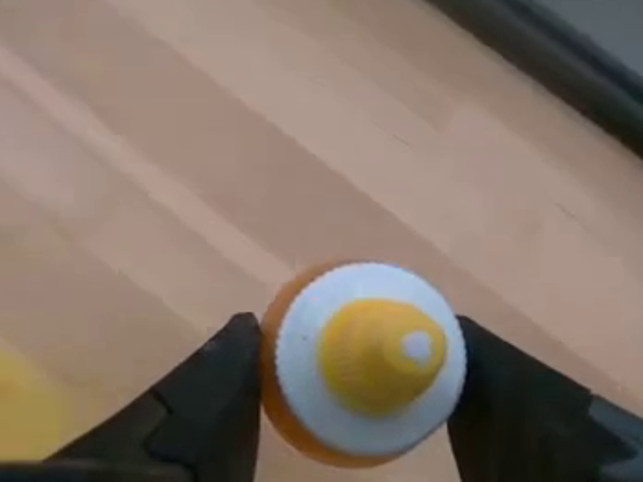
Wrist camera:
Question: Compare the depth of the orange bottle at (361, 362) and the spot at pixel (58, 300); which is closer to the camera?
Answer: The orange bottle at (361, 362).

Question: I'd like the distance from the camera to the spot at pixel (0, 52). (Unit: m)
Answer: About 0.254 meters.

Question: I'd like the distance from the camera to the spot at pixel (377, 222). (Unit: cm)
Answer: About 25.4 centimeters.

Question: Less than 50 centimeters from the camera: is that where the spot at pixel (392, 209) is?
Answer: Yes.

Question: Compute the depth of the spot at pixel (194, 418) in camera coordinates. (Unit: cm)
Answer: About 6.7 centimeters.

